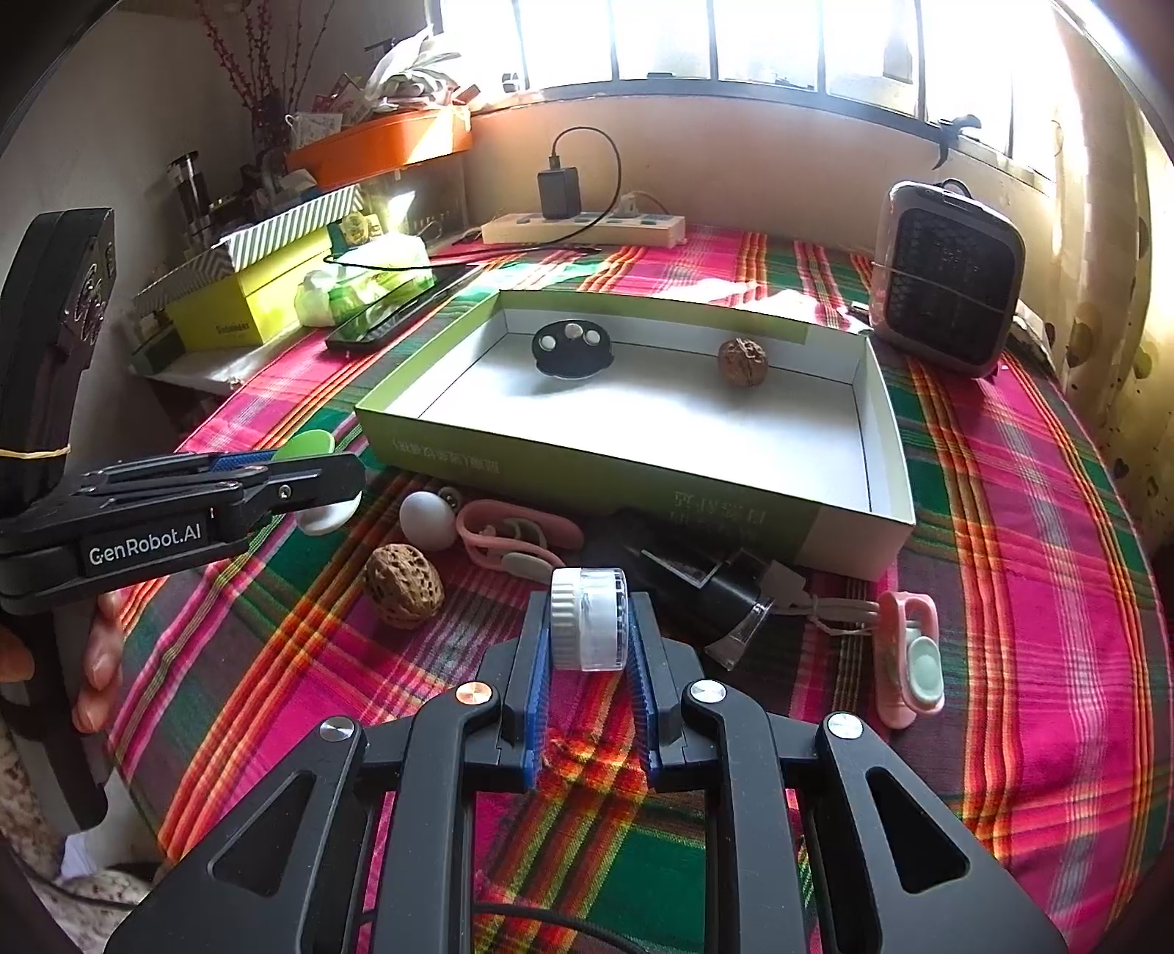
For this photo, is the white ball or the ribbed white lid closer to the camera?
I'd say the ribbed white lid.
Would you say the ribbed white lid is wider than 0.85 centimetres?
Yes.
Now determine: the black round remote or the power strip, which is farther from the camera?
That would be the power strip.
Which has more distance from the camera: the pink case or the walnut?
The walnut is more distant.
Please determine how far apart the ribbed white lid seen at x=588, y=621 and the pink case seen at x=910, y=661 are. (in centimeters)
approx 10.3 centimetres
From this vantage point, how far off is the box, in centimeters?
22.9 centimetres or so.
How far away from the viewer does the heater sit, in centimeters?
Around 21.1 centimetres.
